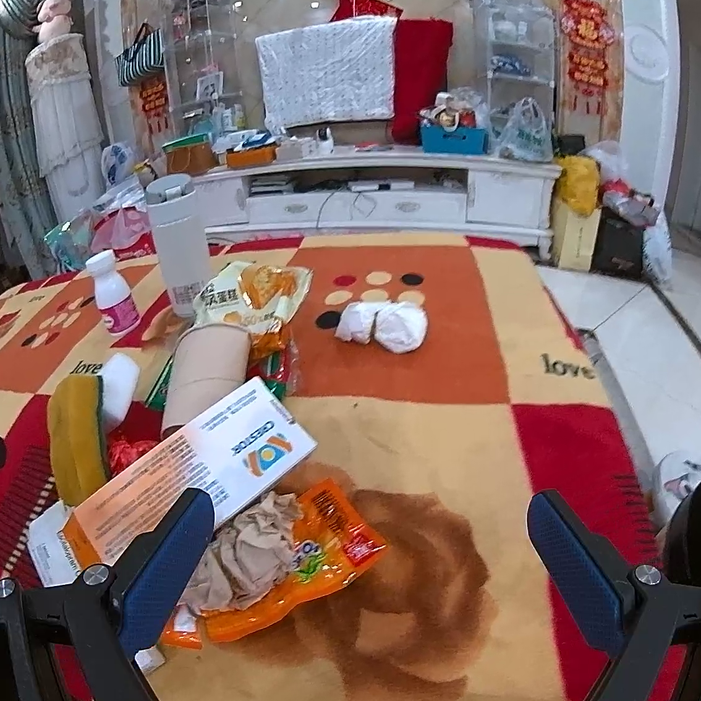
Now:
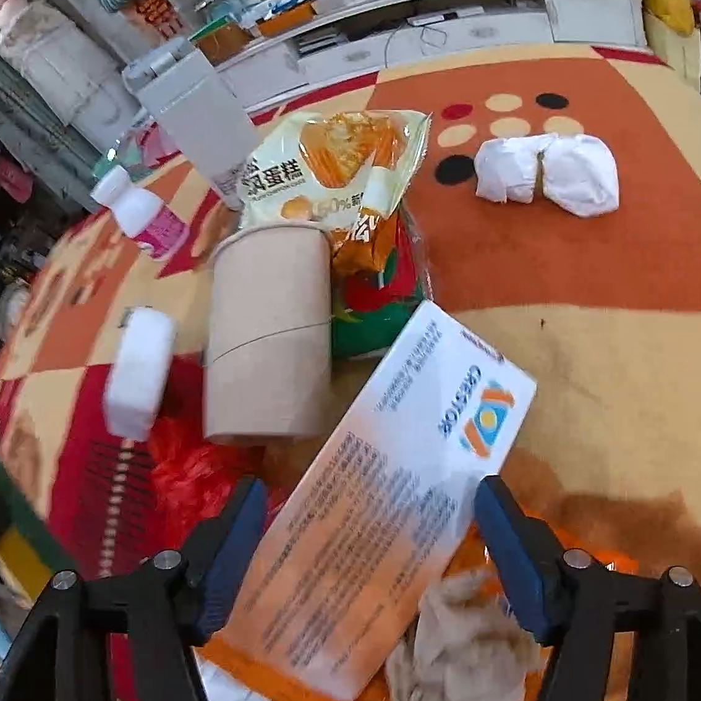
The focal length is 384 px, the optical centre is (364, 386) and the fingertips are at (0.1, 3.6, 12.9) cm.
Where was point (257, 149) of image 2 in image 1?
[213, 279]
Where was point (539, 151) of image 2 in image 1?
[376, 312]
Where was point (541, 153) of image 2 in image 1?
[376, 313]
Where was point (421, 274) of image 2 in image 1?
[292, 376]
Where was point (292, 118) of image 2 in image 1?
[236, 263]
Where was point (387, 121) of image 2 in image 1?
[291, 272]
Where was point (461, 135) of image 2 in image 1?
[341, 298]
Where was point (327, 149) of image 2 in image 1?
[254, 285]
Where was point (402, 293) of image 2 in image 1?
[279, 380]
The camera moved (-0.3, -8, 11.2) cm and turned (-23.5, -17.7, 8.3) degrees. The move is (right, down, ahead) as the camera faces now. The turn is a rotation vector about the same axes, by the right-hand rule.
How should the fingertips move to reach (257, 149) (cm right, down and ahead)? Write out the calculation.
In image 1: (213, 279)
Lens distortion: too large to triangulate
Estimated depth ≈ 16.5 cm
Right of the camera ≈ -5.5 cm
Down from the camera ≈ -12.2 cm
From the fingertips = (right, down, depth) - fingertips = (-5.5, -12.2, 16.5) - (0.1, 3.6, 12.9) = (-5.6, -15.8, 3.6) cm
If I closed now, would that point be between the fingertips? no
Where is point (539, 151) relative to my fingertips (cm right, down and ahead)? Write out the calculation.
In image 1: (376, 312)
Lens distortion: too large to triangulate
Estimated depth ≈ 15.2 cm
Right of the camera ≈ 8.9 cm
Down from the camera ≈ -11.9 cm
From the fingertips = (right, down, depth) - fingertips = (8.9, -11.9, 15.2) - (0.1, 3.6, 12.9) = (8.8, -15.5, 2.3) cm
If I closed now, would that point be between the fingertips? no
